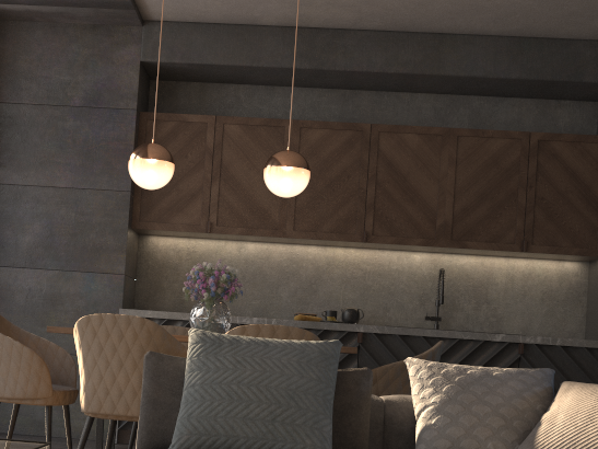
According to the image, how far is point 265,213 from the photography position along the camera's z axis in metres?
7.08

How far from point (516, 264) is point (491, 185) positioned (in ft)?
2.25

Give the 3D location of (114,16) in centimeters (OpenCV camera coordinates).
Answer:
(-131, -146, 693)

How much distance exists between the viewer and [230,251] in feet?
24.2

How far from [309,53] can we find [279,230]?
1.28m

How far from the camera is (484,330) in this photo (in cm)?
732

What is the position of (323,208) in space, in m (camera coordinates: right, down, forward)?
(0.17, -0.11, 7.08)

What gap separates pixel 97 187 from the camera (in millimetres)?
6949

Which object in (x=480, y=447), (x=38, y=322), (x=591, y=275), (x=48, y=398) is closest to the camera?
(x=480, y=447)

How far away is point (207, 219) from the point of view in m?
7.06

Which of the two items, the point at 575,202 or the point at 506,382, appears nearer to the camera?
the point at 506,382

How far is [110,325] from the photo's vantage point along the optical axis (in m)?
4.05

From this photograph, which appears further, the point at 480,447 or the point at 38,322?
the point at 38,322

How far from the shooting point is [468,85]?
7.31m

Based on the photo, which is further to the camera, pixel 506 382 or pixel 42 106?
pixel 42 106

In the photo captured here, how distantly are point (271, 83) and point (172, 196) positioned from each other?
1.19 meters

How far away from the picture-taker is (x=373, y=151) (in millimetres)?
7138

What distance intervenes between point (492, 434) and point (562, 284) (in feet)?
14.7

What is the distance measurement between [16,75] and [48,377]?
3.18 metres

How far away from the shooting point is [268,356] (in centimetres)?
315

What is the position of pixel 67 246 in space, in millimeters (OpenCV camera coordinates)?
(-1674, 158, 6892)

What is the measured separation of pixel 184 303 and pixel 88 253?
88 centimetres

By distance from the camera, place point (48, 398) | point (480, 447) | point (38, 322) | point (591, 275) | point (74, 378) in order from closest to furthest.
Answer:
point (480, 447) → point (48, 398) → point (74, 378) → point (38, 322) → point (591, 275)
